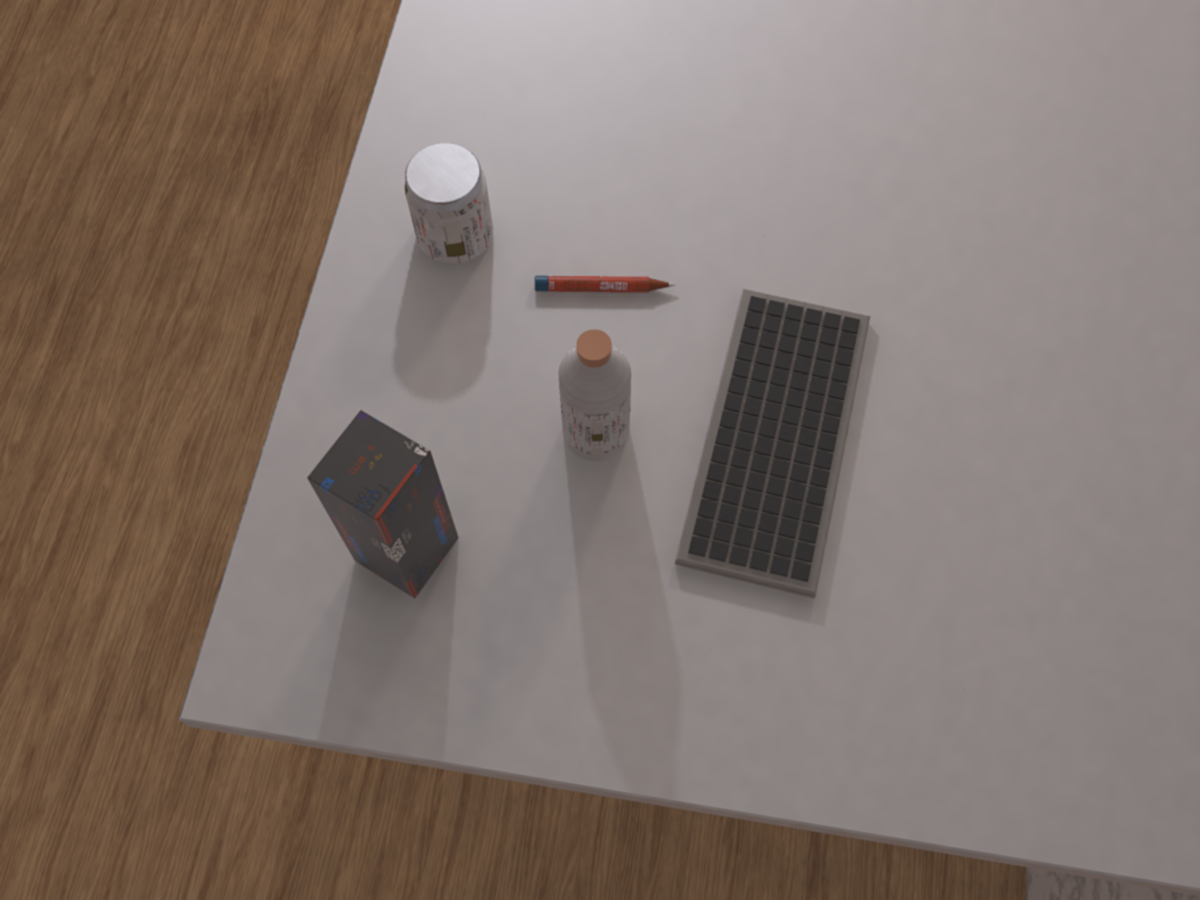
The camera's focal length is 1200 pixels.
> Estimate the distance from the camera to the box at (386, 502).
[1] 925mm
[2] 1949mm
1
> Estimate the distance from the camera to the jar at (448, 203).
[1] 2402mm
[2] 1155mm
2
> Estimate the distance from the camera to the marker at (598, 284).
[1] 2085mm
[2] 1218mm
2
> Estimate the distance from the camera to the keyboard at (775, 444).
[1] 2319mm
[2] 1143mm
2
